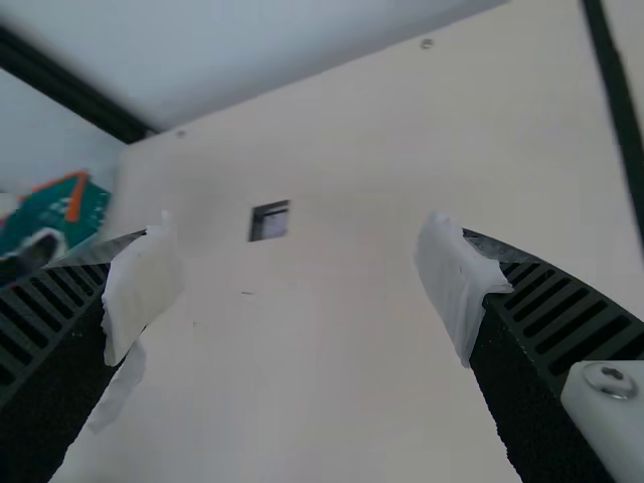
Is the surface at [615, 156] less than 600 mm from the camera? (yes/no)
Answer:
Yes
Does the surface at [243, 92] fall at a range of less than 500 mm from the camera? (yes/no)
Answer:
No
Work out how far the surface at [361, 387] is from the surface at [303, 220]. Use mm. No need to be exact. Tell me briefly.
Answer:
Estimated: 210 mm.
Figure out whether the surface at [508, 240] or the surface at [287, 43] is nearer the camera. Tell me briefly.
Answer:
Closer: the surface at [508, 240]
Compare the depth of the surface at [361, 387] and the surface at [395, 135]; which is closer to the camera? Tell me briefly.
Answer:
I'd say the surface at [361, 387].
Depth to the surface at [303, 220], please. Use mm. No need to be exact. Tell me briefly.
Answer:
Roughly 497 mm.
